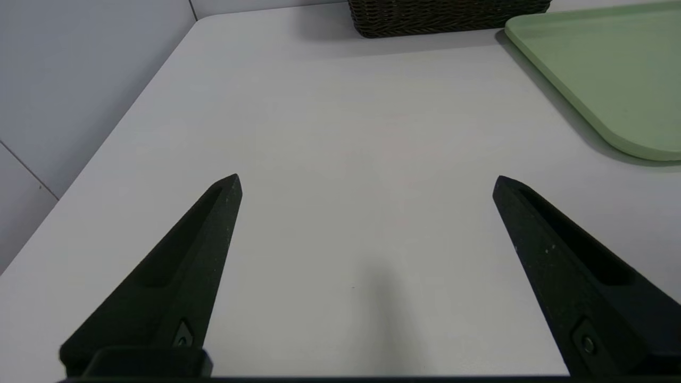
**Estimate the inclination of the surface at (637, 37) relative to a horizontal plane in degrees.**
1

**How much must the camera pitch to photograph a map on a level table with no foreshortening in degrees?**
45

